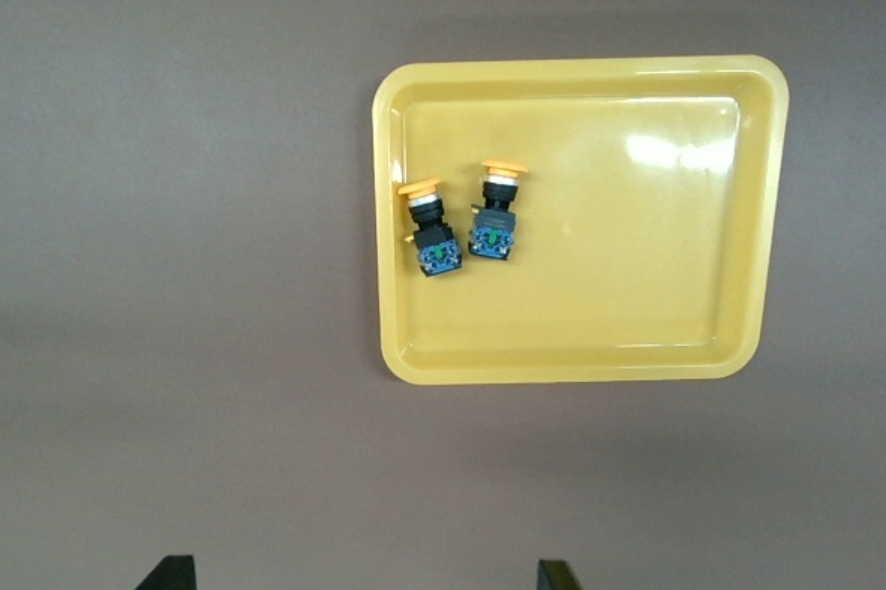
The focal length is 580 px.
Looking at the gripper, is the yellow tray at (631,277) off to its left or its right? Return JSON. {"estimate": "right"}
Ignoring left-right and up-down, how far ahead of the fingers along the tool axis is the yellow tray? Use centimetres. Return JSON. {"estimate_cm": 36.9}
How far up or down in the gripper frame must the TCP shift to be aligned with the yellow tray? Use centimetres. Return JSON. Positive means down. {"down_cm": -9.3}
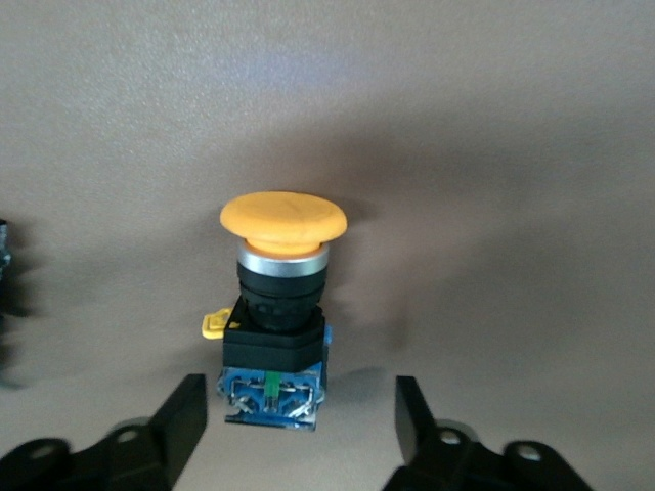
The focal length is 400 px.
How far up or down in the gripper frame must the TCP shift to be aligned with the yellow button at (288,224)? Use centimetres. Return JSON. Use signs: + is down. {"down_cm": -7.2}
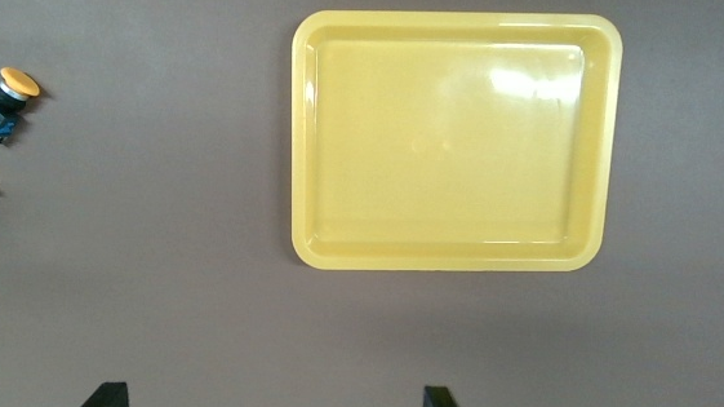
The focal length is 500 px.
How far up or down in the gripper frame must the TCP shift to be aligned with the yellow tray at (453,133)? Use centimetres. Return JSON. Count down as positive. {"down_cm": -10.2}
